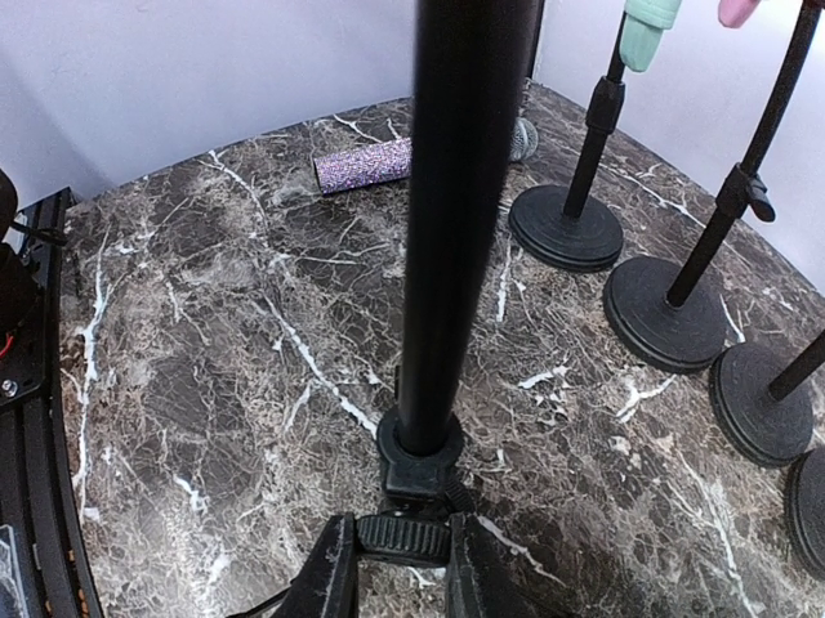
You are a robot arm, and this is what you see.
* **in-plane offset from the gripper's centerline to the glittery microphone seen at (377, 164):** left: 0.02 metres; up: 0.04 metres
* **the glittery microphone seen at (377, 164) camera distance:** 0.39 metres
